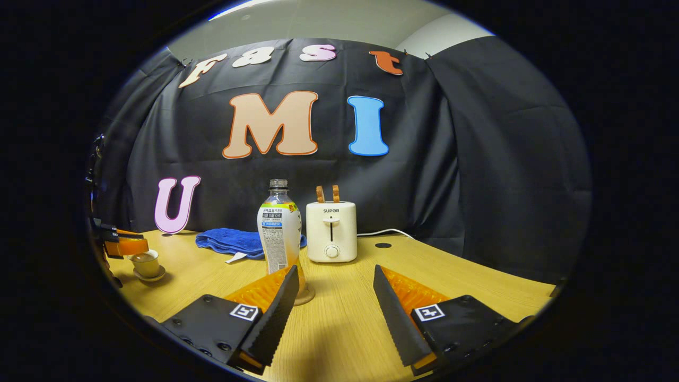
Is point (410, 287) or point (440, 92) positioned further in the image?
point (440, 92)

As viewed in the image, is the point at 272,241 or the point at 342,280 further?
the point at 342,280

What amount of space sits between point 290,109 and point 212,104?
45.0 cm

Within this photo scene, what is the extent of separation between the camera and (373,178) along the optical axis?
0.64 meters

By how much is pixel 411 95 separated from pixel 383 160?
17.56 inches

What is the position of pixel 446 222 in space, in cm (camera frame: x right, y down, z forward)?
(43.7, 12.4, 58.9)

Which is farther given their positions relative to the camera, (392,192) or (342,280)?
(392,192)

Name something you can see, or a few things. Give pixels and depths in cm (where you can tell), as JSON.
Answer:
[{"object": "white toaster", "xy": [331, 231], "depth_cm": 38.2}, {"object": "water bottle", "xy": [279, 233]}, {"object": "lidded teacup", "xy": [145, 262]}, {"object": "round coaster", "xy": [306, 294], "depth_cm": 23.7}]

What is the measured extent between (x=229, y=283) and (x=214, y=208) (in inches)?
21.58

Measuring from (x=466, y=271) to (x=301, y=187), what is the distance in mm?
617

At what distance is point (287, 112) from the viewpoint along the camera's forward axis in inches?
24.56

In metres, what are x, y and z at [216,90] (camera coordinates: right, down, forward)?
(-0.654, -0.636, 0.562)

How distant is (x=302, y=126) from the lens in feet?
2.06

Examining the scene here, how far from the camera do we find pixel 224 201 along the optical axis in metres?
0.64

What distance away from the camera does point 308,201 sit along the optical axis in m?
0.66

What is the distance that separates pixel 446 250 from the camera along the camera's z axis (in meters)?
0.57

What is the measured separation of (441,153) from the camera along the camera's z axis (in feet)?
1.90

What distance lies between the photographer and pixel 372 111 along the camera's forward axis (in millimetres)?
644
